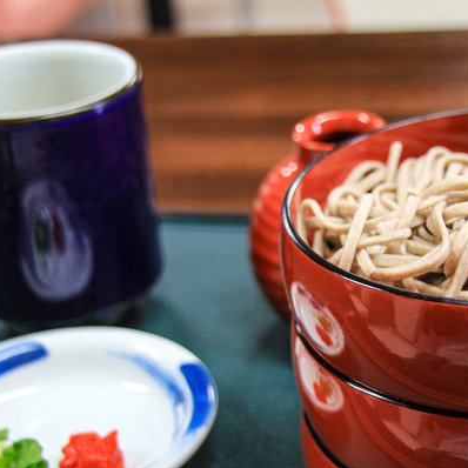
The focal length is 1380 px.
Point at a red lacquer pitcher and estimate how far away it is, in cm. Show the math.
Location: (278, 184)
Edge pixels: (256, 280), (334, 111)
Size in pixels = sqrt((334 - 256)^2 + (280 - 111)^2) = 186 px
Real size ≈ 6.7 cm
Distance from the camera = focal length * real size / size in pixels = 1380 * 6.7 / 186 = 49.7 cm
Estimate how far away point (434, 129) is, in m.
0.457
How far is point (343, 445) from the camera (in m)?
0.392
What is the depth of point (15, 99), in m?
0.531
